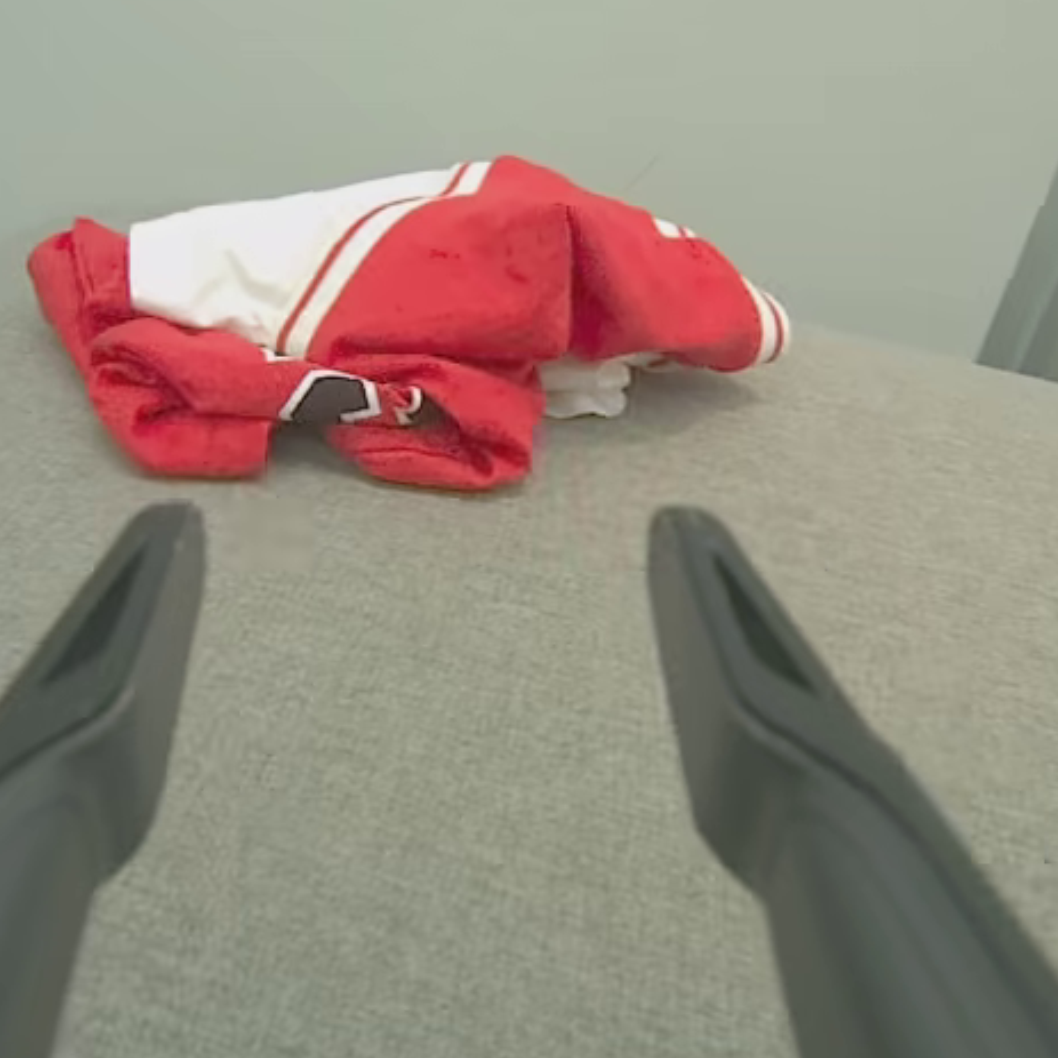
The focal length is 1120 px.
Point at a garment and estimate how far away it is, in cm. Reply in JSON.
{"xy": [398, 311], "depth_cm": 32.0}
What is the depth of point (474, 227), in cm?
32.6
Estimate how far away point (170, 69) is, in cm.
77.9
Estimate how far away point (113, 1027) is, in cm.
19.1
